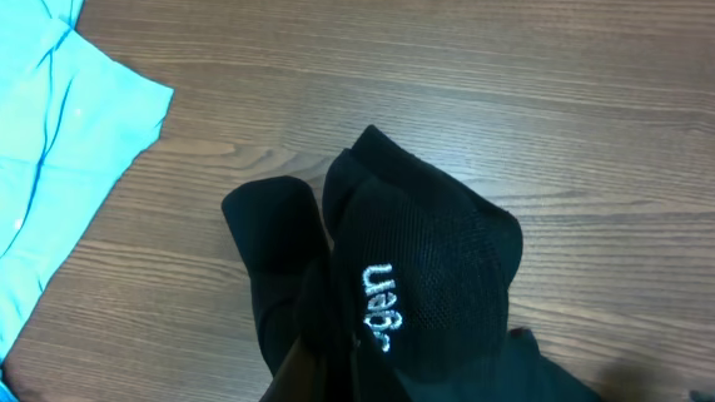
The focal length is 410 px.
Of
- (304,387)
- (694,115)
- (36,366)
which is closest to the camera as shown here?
(304,387)

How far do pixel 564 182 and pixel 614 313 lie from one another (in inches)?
5.70

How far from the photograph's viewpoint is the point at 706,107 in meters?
0.45

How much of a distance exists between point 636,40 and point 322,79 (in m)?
0.35

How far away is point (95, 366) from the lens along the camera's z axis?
416mm

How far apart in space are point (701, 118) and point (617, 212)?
138 millimetres

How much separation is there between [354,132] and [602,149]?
266 millimetres

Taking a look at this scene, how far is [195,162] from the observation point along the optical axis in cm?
43.2

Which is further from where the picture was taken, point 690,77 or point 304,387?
point 690,77

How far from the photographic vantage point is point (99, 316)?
419 millimetres

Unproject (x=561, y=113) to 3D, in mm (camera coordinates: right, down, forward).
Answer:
(219, -94, 442)

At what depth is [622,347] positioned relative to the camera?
1.400ft

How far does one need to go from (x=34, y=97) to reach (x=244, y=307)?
32.4 centimetres

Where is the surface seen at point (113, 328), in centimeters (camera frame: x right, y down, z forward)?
(-25.8, 13.5, 41.9)

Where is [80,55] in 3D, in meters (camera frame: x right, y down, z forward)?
(-0.305, -0.160, 0.431)

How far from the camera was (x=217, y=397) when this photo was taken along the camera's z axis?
41.6 centimetres

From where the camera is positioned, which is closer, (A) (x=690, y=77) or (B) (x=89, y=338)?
(B) (x=89, y=338)

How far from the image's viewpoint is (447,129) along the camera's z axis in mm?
439

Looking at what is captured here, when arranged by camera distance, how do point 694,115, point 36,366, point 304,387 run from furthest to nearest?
1. point 694,115
2. point 36,366
3. point 304,387

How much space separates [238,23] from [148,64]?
11.0 centimetres

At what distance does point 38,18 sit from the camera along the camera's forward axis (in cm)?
42.9

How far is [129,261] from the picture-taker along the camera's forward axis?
0.42m

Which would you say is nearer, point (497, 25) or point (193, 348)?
point (193, 348)
